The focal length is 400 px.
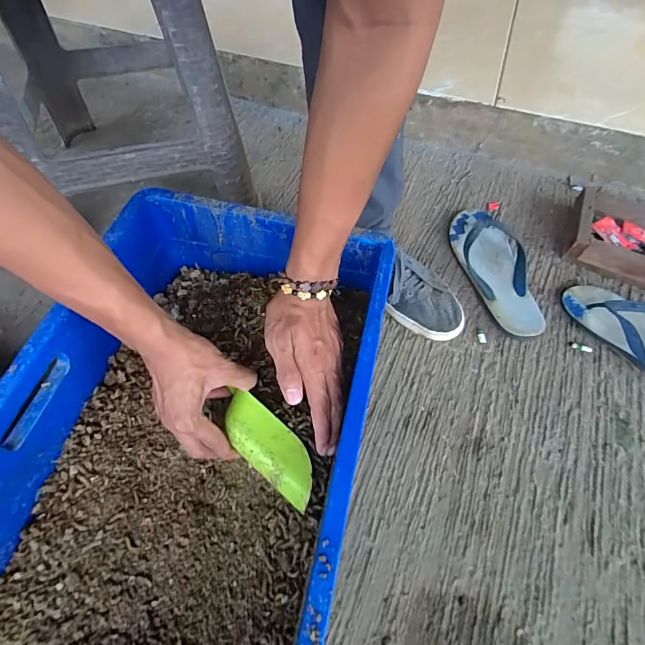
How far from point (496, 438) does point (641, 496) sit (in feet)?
0.589

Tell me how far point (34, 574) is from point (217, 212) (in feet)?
1.368

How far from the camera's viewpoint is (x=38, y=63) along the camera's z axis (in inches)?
27.18

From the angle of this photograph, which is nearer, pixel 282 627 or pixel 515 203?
pixel 282 627

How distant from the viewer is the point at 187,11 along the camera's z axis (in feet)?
1.482

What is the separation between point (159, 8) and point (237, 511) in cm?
59.6

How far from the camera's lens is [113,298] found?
12.90 inches

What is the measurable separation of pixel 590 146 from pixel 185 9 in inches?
29.82

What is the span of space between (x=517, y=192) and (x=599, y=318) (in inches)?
11.86

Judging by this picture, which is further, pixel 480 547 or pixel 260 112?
pixel 260 112

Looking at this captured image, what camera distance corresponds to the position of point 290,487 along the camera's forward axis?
15.77 inches

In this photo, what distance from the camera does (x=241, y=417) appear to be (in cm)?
42.8

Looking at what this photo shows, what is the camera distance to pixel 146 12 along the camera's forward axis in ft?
5.187

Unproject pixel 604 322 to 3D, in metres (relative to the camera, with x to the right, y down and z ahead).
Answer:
(0.428, -0.005, 0.625)

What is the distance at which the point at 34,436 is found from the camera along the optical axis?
40.3cm

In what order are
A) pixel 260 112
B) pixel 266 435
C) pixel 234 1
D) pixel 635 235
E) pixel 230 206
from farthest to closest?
pixel 234 1 → pixel 260 112 → pixel 635 235 → pixel 230 206 → pixel 266 435

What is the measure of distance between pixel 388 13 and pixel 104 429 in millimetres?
489

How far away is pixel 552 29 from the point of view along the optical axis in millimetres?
1159

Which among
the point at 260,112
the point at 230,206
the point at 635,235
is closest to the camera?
the point at 230,206

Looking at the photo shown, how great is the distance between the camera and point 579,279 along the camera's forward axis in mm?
696

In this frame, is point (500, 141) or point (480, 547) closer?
point (480, 547)

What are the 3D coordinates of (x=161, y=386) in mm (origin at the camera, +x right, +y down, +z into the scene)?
(-154, 58, 384)

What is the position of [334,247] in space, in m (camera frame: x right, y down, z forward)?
(0.010, -0.072, 0.363)
